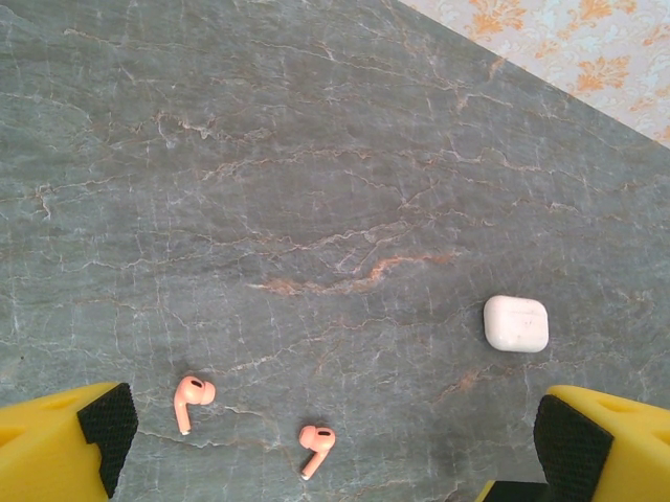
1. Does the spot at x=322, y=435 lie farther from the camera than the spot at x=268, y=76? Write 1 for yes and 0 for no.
0
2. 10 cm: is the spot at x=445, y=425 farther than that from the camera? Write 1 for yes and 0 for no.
1
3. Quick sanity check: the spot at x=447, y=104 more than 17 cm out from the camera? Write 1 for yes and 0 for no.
1
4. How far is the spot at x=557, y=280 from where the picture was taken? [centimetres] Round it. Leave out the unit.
39
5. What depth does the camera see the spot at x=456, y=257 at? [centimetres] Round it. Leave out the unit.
35
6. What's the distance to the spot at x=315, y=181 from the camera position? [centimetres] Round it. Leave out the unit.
32
